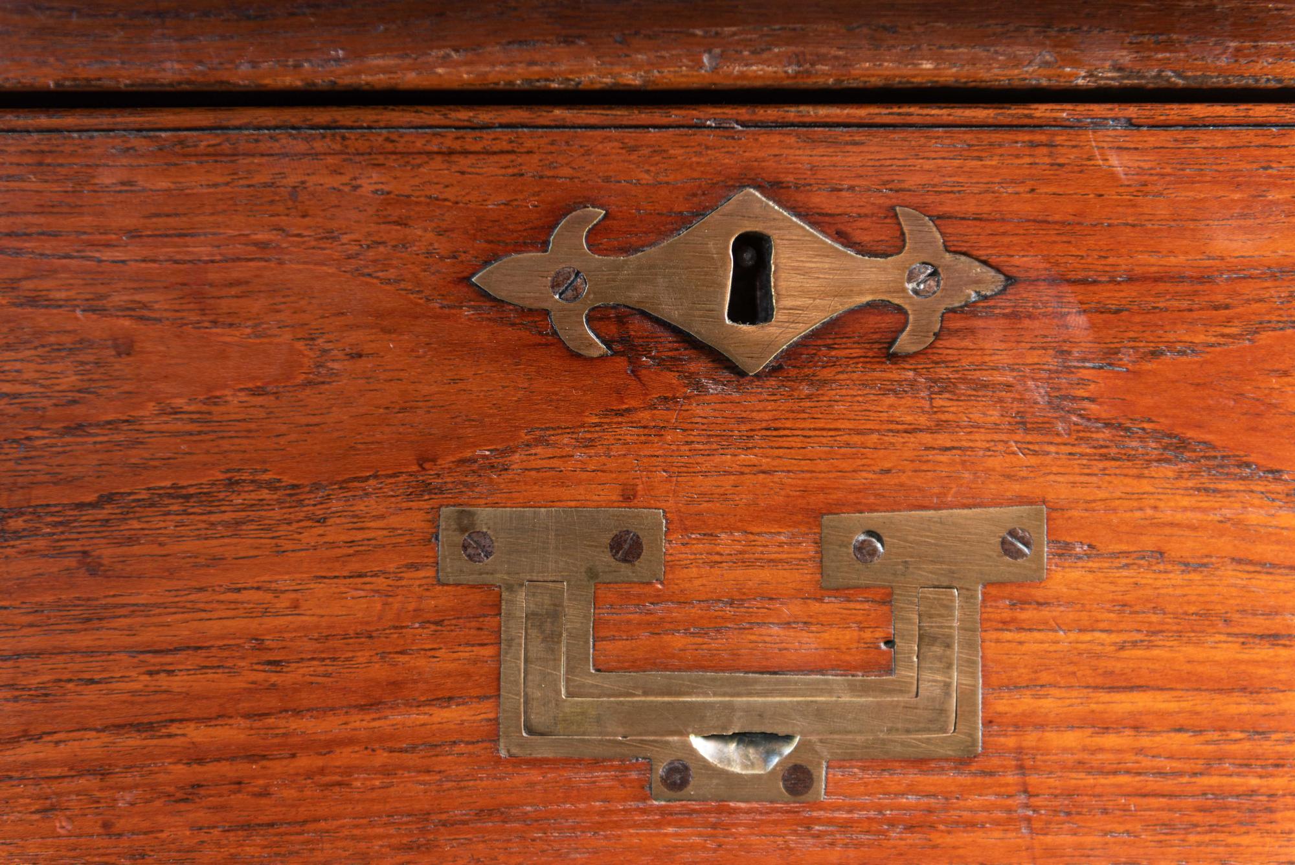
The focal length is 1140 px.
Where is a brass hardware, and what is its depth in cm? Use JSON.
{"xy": [739, 709], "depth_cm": 18.7}
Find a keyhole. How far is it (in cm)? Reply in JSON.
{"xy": [751, 280], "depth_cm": 18.7}
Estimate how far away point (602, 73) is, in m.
0.179
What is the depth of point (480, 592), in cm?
18.8
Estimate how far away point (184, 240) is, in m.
0.182
